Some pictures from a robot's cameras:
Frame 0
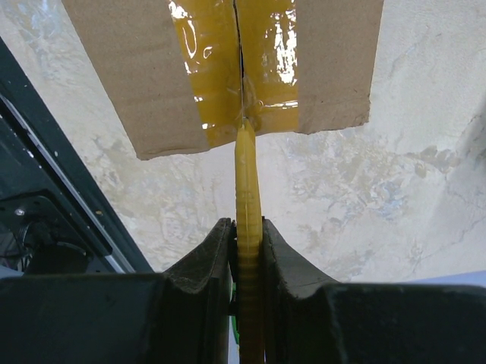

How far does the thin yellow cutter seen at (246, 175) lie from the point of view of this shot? approx. 10.9 cm
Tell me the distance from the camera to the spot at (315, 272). approx. 8.0 cm
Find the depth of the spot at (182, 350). approx. 5.0 cm
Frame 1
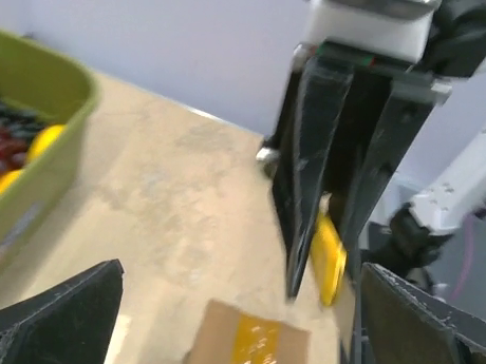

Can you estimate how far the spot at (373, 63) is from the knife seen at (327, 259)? approx. 9.6 cm
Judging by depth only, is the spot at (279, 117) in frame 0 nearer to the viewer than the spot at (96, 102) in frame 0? yes
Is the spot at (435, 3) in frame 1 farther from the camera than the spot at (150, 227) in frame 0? no
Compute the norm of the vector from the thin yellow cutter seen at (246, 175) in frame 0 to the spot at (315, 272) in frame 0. approx. 4.4 cm
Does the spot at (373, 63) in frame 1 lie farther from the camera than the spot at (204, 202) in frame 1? no
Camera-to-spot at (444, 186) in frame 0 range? approx. 37.5 cm
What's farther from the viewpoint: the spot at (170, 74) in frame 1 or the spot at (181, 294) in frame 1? the spot at (170, 74) in frame 1
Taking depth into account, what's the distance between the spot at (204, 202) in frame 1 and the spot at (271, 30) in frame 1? approx. 34.6 cm
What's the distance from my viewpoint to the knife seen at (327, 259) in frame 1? approx. 18.9 cm
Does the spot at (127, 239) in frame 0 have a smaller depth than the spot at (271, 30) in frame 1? yes
